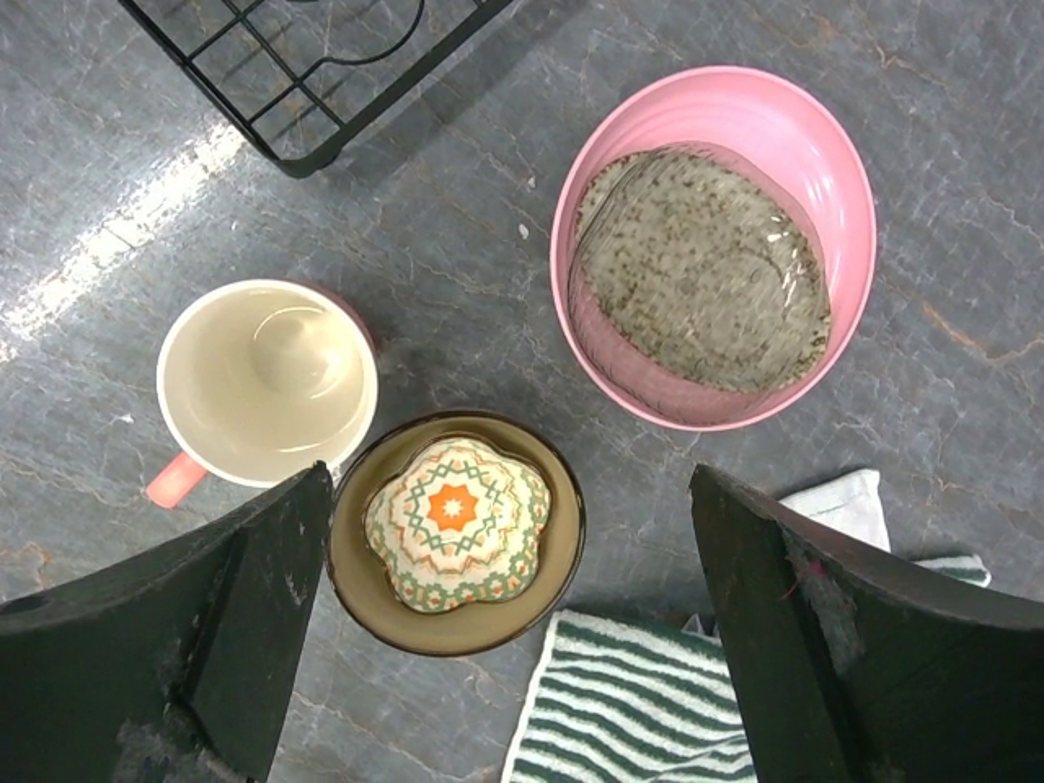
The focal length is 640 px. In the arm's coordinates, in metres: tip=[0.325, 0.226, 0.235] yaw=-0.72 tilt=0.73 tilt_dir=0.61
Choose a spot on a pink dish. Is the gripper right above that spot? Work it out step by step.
Pink dish: at (718, 245)
Spot straight below the gripper: (431, 368)
Error right in the image ≈ 0.166 m
Error up in the image ≈ 0.068 m
Image right, in the arm's axes = (cos(yaw), sin(yaw)) = (cos(-0.72), sin(-0.72)) = (0.752, -0.659)
Image up, in the arm's axes = (-sin(yaw), cos(yaw)) = (0.659, 0.752)
Move = error right * image right + error up * image up = 0.166 * (0.752, -0.659) + 0.068 * (0.659, 0.752) = (0.170, -0.058) m
Target = tip + move = (0.325, 0.226) + (0.170, -0.058) = (0.495, 0.168) m
Length of the move = sqrt(0.170^2 + (-0.058)^2) = 0.180 m
Lined up (within 0.02 m)? 0.180 >= 0.02, so no
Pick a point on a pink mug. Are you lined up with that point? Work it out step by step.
Pink mug: at (269, 384)
Spot straight below the gripper: (431, 368)
Error right in the image ≈ -0.087 m
Error up in the image ≈ -0.004 m
Image right, in the arm's axes = (cos(yaw), sin(yaw)) = (cos(-0.72), sin(-0.72)) = (0.752, -0.659)
Image up, in the arm's axes = (-sin(yaw), cos(yaw)) = (0.659, 0.752)
Move = error right * image right + error up * image up = -0.087 * (0.752, -0.659) + (-0.004) * (0.659, 0.752) = (-0.068, 0.054) m
Target = tip + move = (0.325, 0.226) + (-0.068, 0.054) = (0.257, 0.280) m
Length of the move = sqrt((-0.068)^2 + 0.054^2) = 0.087 m
Lined up (within 0.02 m)? 0.087 >= 0.02, so no
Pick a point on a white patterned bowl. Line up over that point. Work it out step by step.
White patterned bowl: at (454, 519)
Spot straight below the gripper: (431, 368)
Error right in the image ≈ 0.009 m
Error up in the image ≈ -0.084 m
Image right, in the arm's axes = (cos(yaw), sin(yaw)) = (cos(-0.72), sin(-0.72)) = (0.752, -0.659)
Image up, in the arm's axes = (-sin(yaw), cos(yaw)) = (0.659, 0.752)
Move = error right * image right + error up * image up = 0.009 * (0.752, -0.659) + (-0.084) * (0.659, 0.752) = (-0.049, -0.069) m
Target = tip + move = (0.325, 0.226) + (-0.049, -0.069) = (0.276, 0.157) m
Length of the move = sqrt((-0.049)^2 + (-0.069)^2) = 0.085 m
Lined up to begin with (within 0.02 m)? 0.085 >= 0.02, so no
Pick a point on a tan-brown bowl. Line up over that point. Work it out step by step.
Tan-brown bowl: at (539, 571)
Spot straight below the gripper: (431, 368)
Error right in the image ≈ 0.050 m
Error up in the image ≈ -0.106 m
Image right, in the arm's axes = (cos(yaw), sin(yaw)) = (cos(-0.72), sin(-0.72)) = (0.752, -0.659)
Image up, in the arm's axes = (-sin(yaw), cos(yaw)) = (0.659, 0.752)
Move = error right * image right + error up * image up = 0.050 * (0.752, -0.659) + (-0.106) * (0.659, 0.752) = (-0.032, -0.113) m
Target = tip + move = (0.325, 0.226) + (-0.032, -0.113) = (0.293, 0.113) m
Length of the move = sqrt((-0.032)^2 + (-0.113)^2) = 0.117 m
Lined up to begin with (within 0.02 m)? 0.117 >= 0.02, so no
